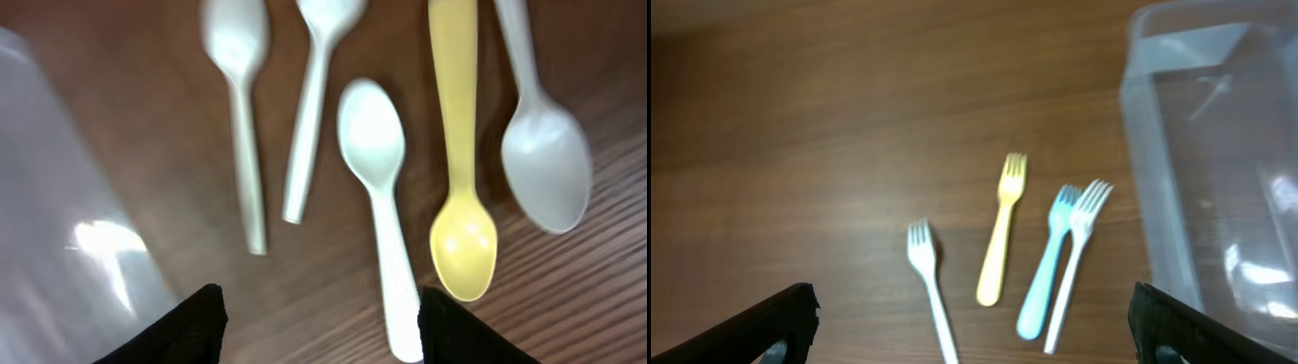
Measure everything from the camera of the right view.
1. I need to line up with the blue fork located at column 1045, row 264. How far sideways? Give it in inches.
2.8in right
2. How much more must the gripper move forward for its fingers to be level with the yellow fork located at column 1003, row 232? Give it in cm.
21.3cm
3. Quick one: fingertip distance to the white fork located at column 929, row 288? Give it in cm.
26.0cm
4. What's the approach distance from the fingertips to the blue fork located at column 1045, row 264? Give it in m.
0.188m
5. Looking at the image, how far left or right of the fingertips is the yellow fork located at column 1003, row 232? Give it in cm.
3.0cm right
